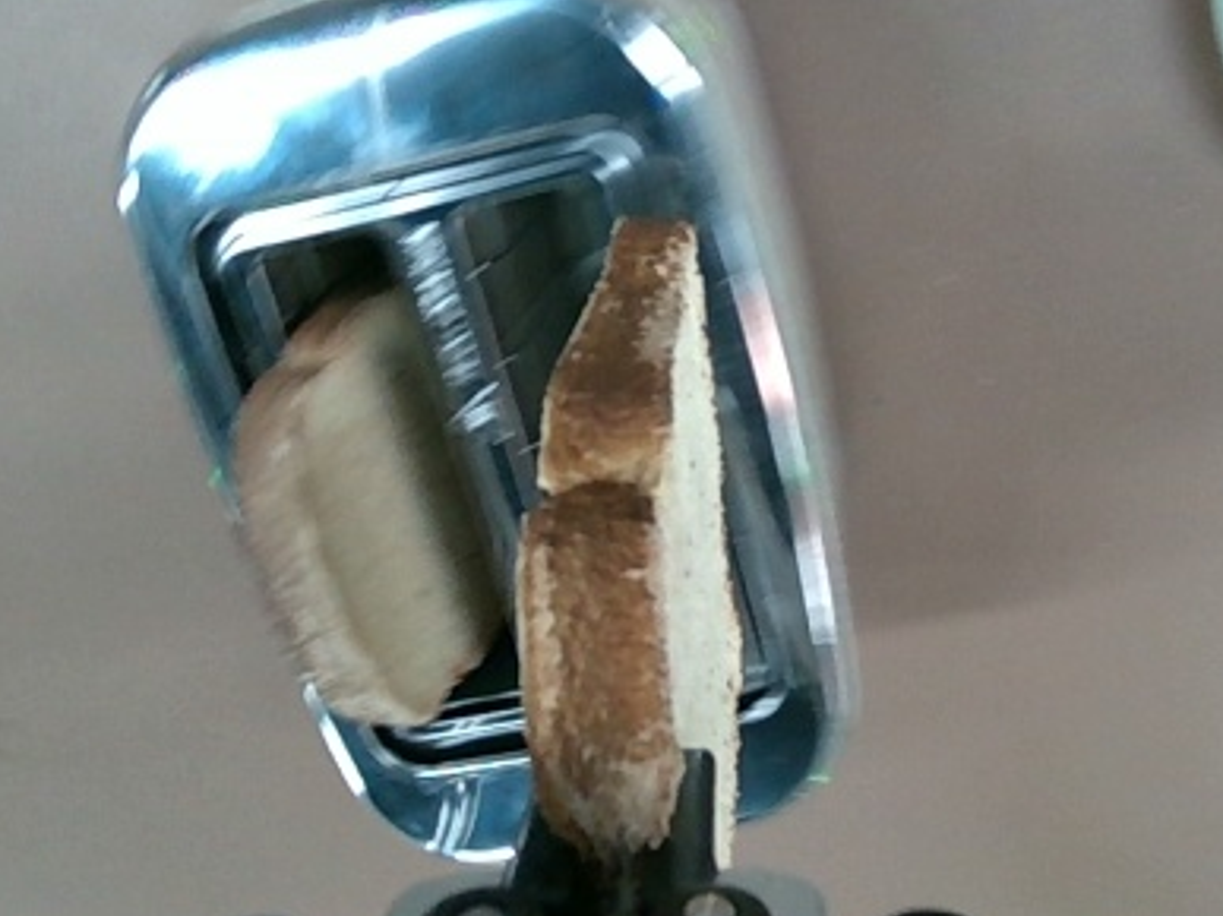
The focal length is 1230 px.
Looking through the camera, the bread at (361, 535) is about 0.292 meters away.
Measured end to end, the bread at (361, 535) is approximately 0.101 meters.
